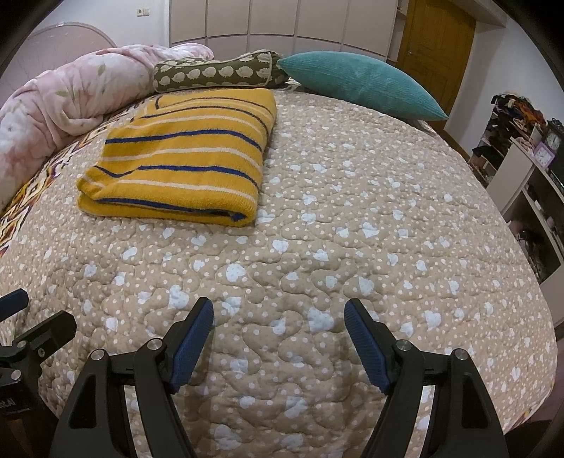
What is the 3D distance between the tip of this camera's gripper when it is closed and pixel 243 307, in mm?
24

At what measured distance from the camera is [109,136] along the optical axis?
16.9cm

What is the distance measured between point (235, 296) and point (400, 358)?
0.104m

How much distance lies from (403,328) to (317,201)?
0.440 ft

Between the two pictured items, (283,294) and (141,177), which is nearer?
(283,294)

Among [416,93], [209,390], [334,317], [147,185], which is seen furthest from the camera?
[416,93]

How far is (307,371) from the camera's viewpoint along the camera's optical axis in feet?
0.366

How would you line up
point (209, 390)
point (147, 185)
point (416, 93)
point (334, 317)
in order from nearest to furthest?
point (209, 390)
point (334, 317)
point (147, 185)
point (416, 93)

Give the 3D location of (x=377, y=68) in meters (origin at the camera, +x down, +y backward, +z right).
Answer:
(-0.419, -0.352, 0.239)

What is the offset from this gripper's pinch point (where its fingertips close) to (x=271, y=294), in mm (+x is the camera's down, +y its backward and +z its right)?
(-2, -10, -6)

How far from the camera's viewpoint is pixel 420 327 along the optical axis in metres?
0.128

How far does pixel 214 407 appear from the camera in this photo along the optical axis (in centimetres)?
9.4

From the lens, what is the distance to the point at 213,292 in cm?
13.7

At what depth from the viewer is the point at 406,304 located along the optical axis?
14.0 cm

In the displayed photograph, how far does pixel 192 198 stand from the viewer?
5.99 inches

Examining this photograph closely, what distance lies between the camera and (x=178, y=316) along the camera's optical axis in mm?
123

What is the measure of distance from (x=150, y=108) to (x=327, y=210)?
0.295m

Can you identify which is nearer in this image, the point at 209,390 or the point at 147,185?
the point at 209,390

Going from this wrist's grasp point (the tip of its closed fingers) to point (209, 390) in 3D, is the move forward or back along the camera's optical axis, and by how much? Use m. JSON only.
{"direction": "back", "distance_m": 0.030}

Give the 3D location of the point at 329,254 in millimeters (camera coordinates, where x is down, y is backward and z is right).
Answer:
(9, -163, 39)

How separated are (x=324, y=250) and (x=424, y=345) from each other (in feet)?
0.361

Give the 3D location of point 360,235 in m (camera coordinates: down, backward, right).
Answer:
(-0.006, -0.178, 0.071)

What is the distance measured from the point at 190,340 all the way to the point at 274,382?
0.193 feet

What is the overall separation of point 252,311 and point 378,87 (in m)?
0.519

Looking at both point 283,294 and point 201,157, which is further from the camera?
point 201,157

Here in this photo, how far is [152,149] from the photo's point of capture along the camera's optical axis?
7.09 inches

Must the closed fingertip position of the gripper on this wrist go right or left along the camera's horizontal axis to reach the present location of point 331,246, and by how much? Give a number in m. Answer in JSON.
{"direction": "right", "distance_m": 0.040}
